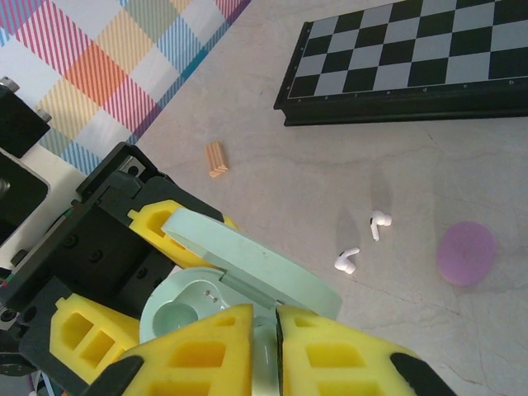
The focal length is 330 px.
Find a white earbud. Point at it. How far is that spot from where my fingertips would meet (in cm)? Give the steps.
Where the fingertips would meet: pixel (265, 321), depth ≈ 9.3 cm
White earbud: pixel (380, 219), depth ≈ 35.3 cm
Forward = object depth − fingertip depth = 35.3 − 9.3 = 26.0 cm
Right of the fingertips ≈ 13.0 cm
Down from the fingertips ≈ -1.3 cm
Distance = √(forward² + right² + down²) = √(26.0² + 13.0² + (-1.3)²) = 29.1 cm
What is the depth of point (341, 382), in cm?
5.7
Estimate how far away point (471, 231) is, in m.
0.30
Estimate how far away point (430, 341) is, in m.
0.29
